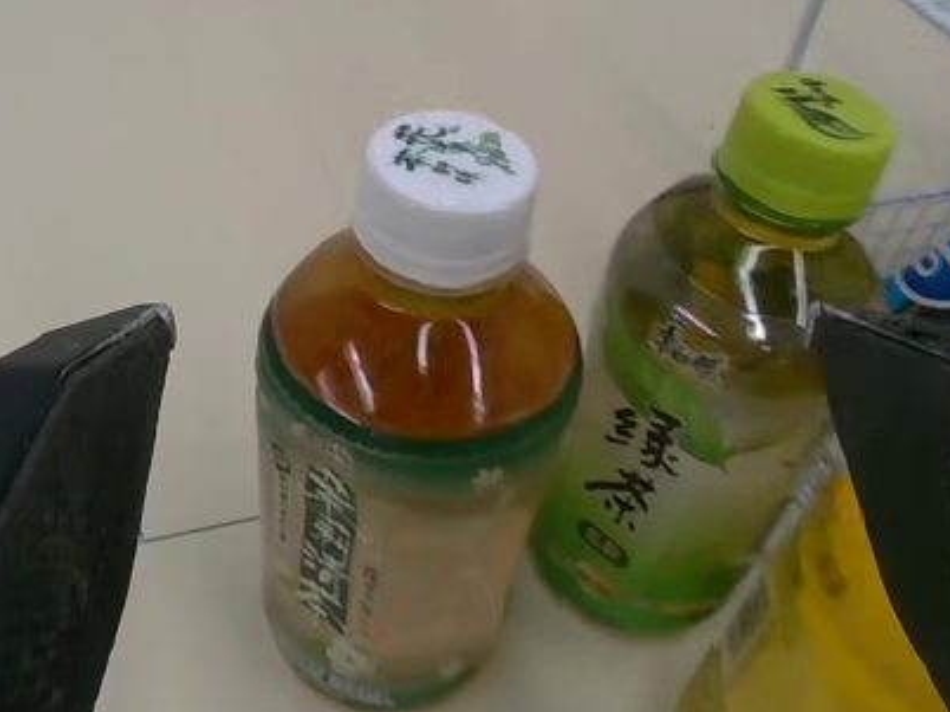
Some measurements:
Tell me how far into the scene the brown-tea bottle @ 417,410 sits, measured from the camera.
16.4cm

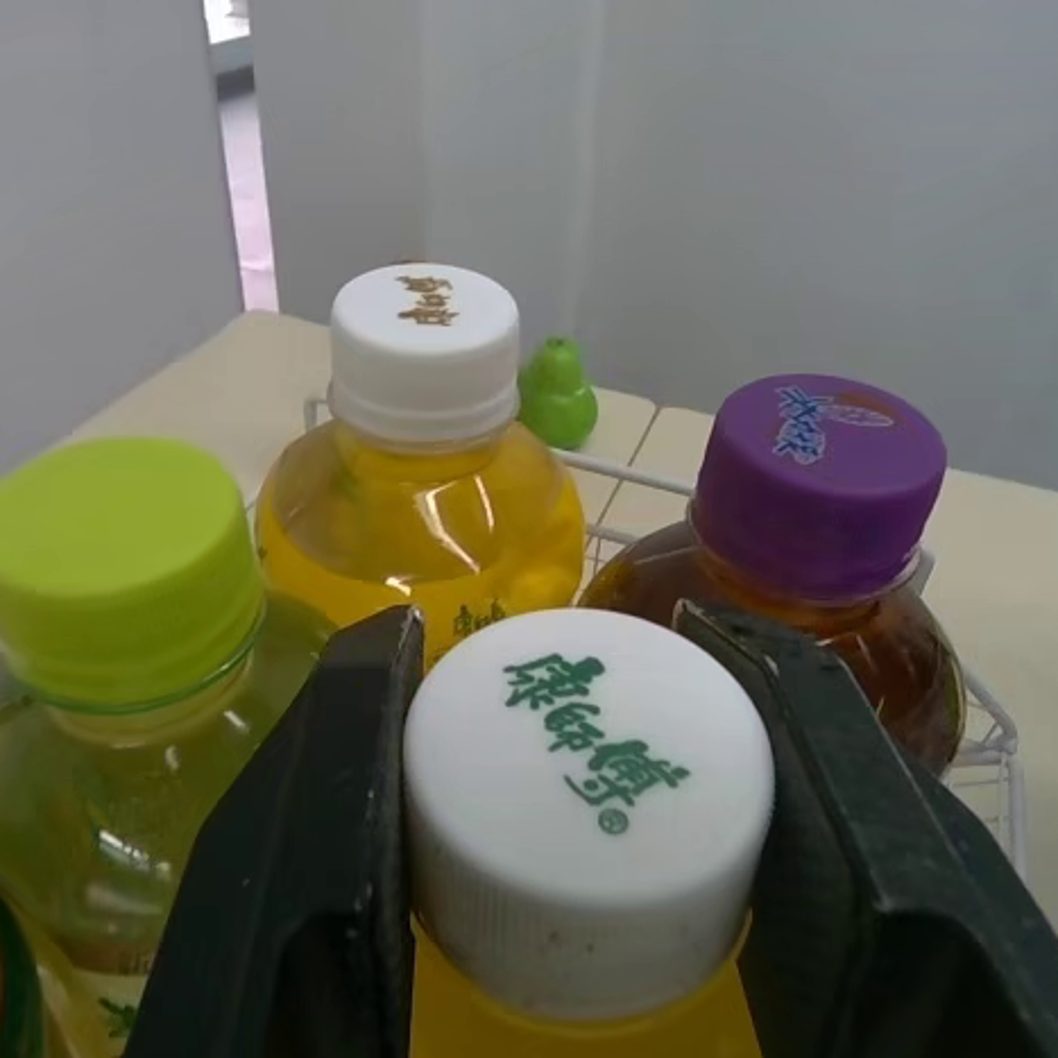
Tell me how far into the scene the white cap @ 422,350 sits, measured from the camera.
13.8cm

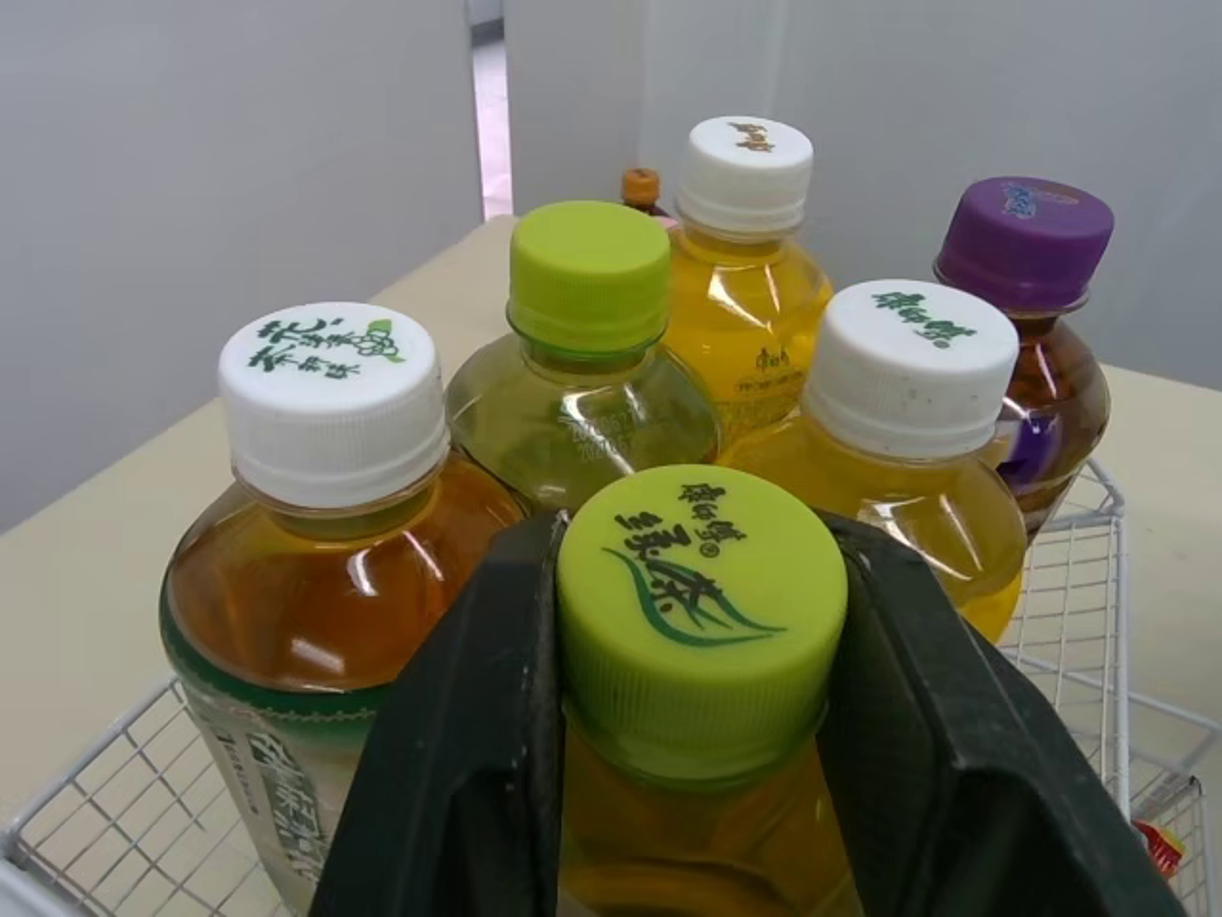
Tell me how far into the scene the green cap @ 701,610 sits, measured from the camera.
7.4cm

